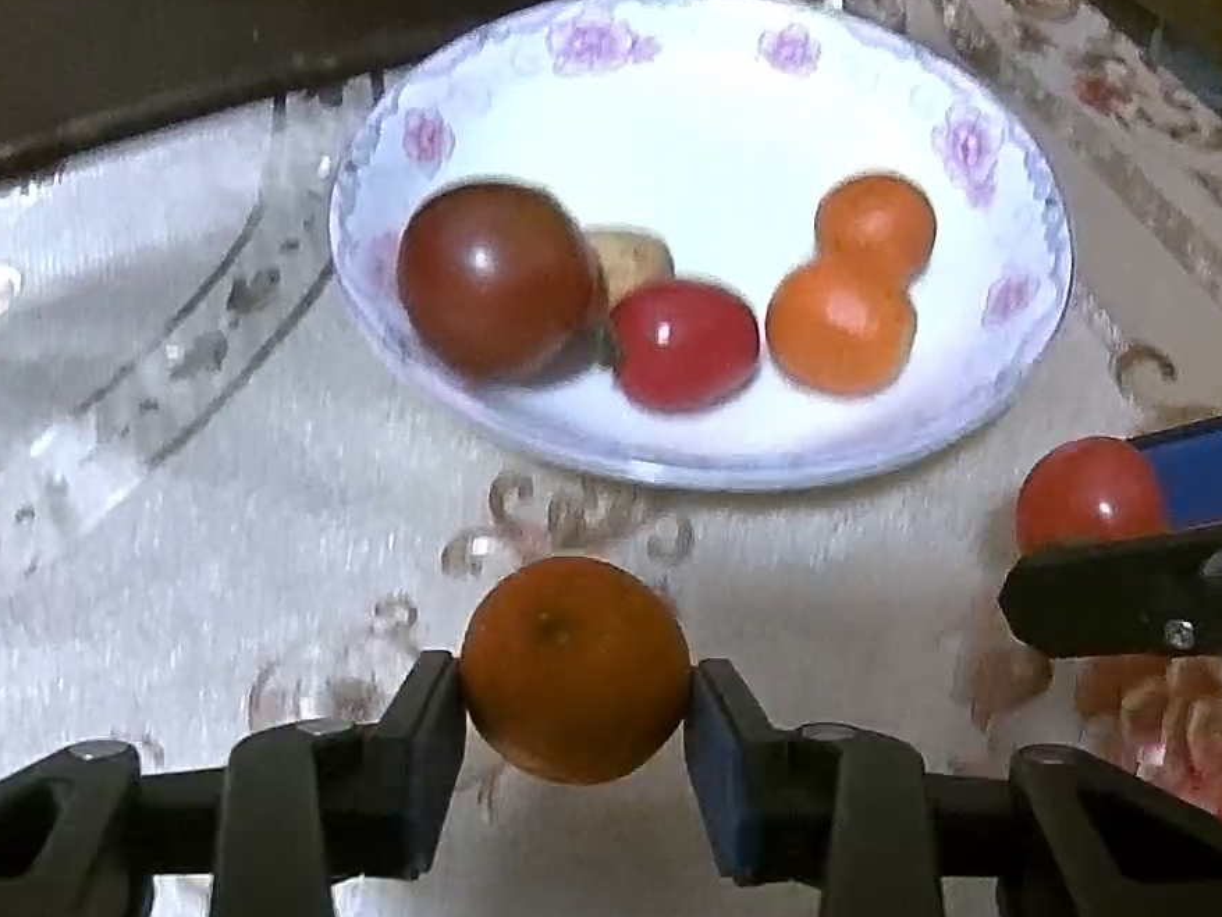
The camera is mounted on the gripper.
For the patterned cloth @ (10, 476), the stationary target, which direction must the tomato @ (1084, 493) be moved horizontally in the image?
Left.
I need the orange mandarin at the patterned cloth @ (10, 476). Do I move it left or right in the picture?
Left.
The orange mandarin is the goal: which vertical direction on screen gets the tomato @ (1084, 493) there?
Down.
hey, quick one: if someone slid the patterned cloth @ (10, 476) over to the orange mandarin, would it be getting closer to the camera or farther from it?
Closer.
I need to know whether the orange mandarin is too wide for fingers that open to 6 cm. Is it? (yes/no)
No.
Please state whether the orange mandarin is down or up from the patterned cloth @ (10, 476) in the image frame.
Down.
